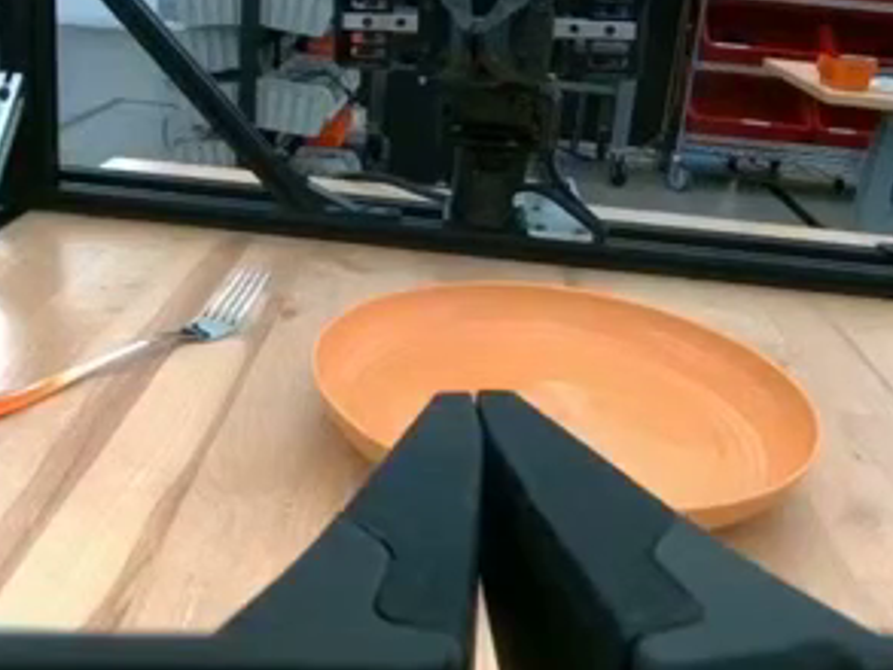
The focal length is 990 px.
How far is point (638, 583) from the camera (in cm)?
6.4
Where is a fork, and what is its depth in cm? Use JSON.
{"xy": [236, 296], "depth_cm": 62.4}
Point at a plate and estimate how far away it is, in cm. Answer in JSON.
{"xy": [678, 397], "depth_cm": 52.3}
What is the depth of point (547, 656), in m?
0.075
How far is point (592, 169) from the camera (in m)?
3.892
